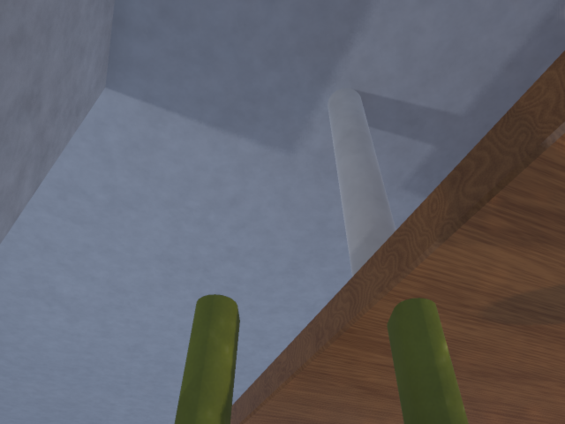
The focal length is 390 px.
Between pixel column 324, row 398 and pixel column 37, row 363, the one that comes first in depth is pixel column 324, row 398.
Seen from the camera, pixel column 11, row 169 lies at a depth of 59.9 cm.
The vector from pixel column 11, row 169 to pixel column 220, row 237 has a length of 87.2 cm.
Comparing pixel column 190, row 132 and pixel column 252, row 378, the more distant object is pixel column 252, row 378.
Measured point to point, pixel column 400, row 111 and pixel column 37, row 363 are 235.2 cm apart.
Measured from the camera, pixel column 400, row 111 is 106.3 cm away.
